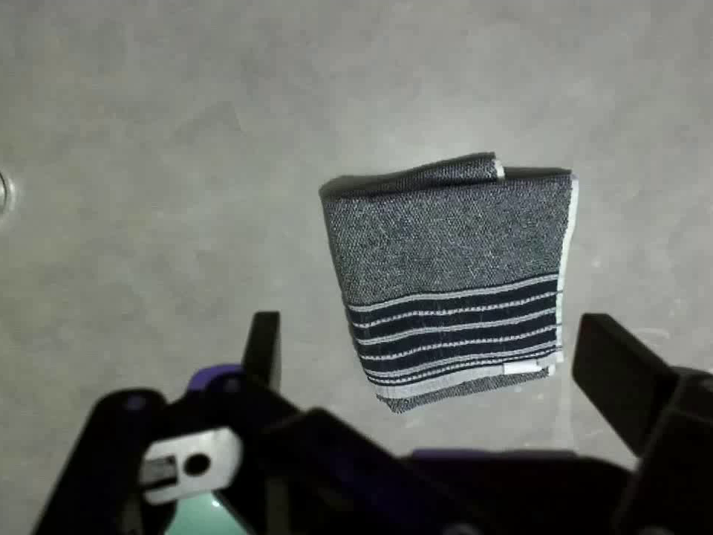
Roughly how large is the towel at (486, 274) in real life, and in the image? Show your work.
Real span ≈ 23.5 cm
Opposite edges: (342, 299), (566, 261)
Apparent span = √((566 - 342)² + (299 - 261)²) = 227 px
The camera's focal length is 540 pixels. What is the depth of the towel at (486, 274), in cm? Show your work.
Depth = focal length × real span / apparent span = 540 × 23.5 / 227 = 55.9 cm
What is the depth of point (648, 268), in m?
0.59
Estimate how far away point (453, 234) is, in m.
0.54
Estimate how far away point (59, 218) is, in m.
0.57
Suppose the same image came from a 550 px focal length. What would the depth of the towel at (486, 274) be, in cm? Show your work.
Depth = focal length × real span / apparent span = 550 × 23.5 / 227 = 56.9 cm
